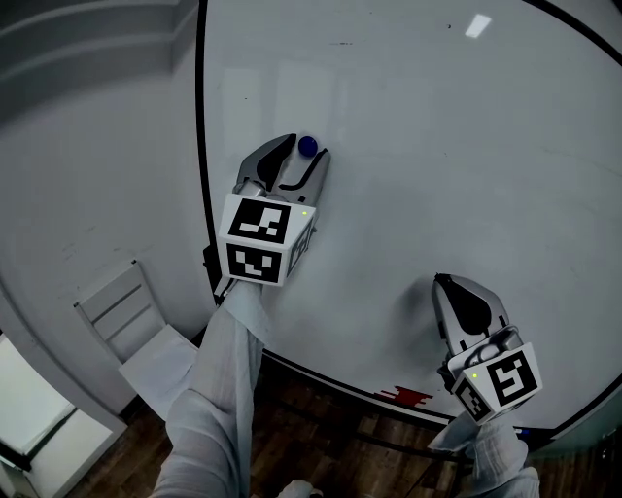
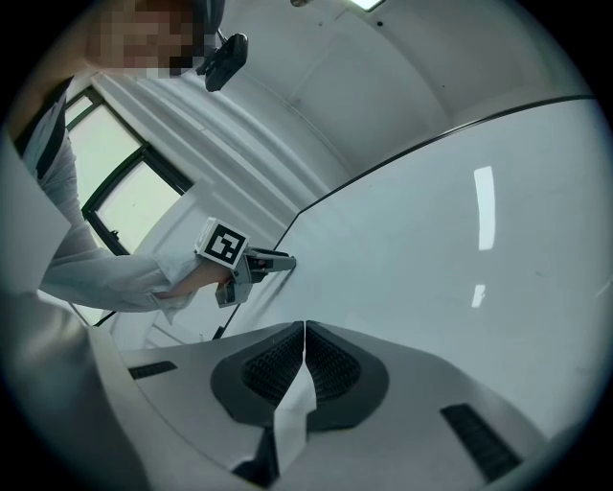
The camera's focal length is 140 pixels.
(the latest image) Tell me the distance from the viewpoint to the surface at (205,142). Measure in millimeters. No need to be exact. 919 mm from the camera.
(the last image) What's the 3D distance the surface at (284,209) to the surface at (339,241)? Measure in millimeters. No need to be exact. Around 1047 mm.
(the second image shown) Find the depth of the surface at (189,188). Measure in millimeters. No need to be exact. Its depth is about 1059 mm.
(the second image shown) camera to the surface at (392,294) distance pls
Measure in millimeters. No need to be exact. That's 127 mm.
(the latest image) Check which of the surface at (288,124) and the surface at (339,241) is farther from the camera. The surface at (288,124) is deeper.
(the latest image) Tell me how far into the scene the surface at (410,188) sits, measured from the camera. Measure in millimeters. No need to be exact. It's about 197 mm away.
